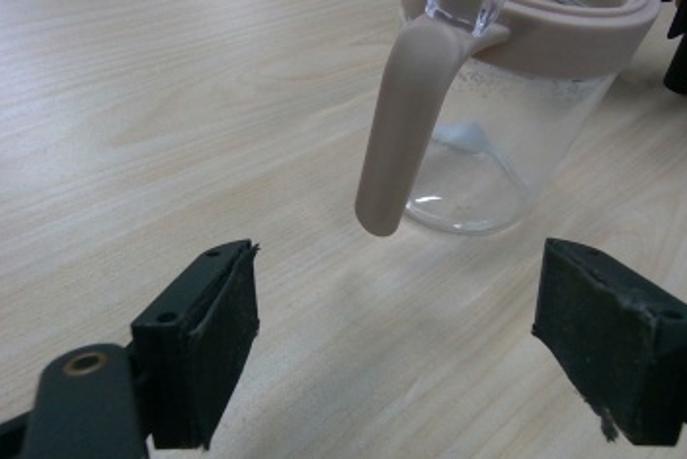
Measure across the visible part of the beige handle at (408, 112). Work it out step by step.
Physical size ≈ 6.2 cm
Edge pixels: (355, 203), (458, 28)
Apparent size = √((458 − 355)² + (203 − 28)²) = 203 px
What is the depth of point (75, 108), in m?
0.201
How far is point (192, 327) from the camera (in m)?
0.066
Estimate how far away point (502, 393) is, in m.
0.141
